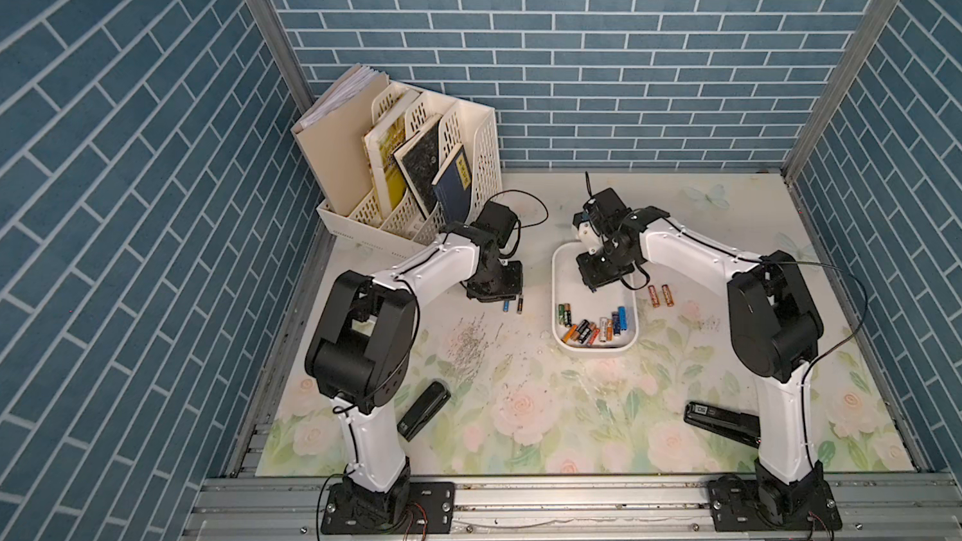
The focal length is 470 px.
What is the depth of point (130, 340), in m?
0.634
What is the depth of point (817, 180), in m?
1.174
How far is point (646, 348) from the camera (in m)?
0.932
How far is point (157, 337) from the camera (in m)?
0.679
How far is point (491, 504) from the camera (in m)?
0.767
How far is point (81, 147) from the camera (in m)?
0.569
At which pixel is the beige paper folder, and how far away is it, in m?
(331, 131), 0.906 m
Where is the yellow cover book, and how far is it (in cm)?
(388, 180), 99.6 cm
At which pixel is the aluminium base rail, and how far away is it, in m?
(220, 510), 0.760 m
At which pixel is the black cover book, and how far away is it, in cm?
(418, 159), 99.3 cm
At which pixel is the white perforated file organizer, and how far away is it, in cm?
(432, 155), 101.9 cm
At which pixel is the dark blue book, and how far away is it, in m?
(455, 183), 1.042 m
